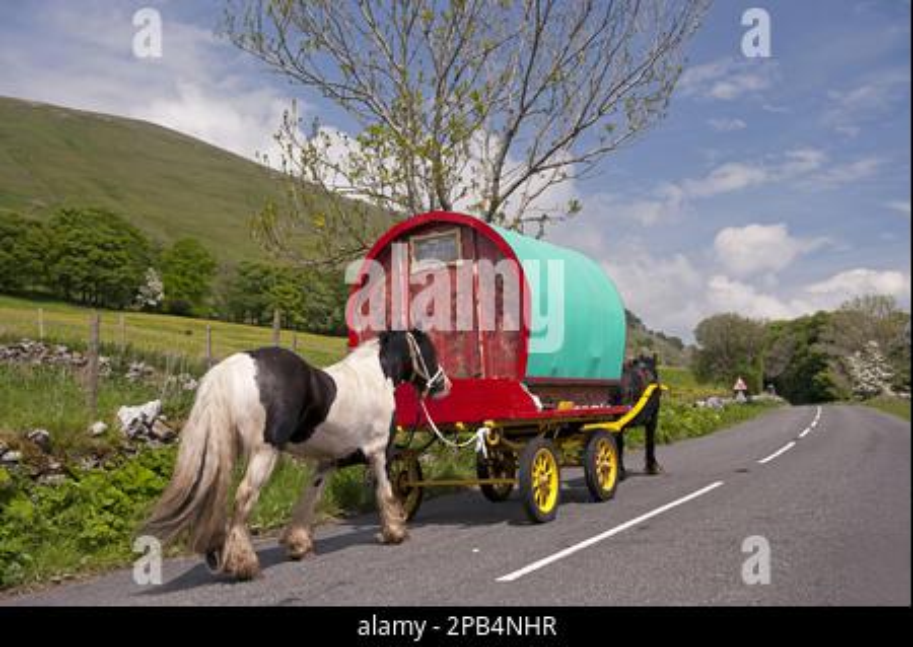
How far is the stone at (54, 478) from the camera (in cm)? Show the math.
Endpoints: (37, 479), (67, 479)
Actual span ~ 34.0 cm
Apparent span = 67 - 37 = 30 px
Focal length ~ 750 px
Distance = focal length * actual span / apparent span = 750 * 34.0 / 30 = 850.0 cm
